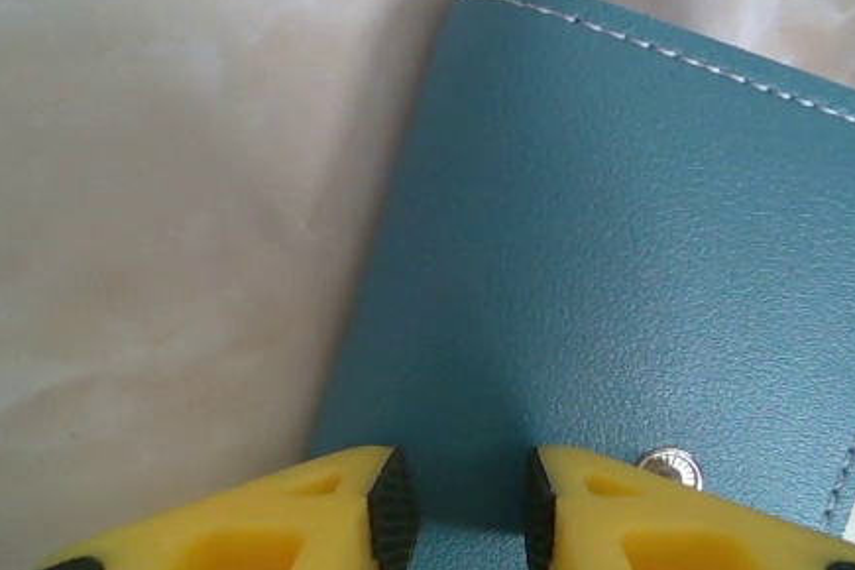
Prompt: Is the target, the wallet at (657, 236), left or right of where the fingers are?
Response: right

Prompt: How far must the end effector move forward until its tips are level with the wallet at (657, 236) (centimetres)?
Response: 1.1 cm

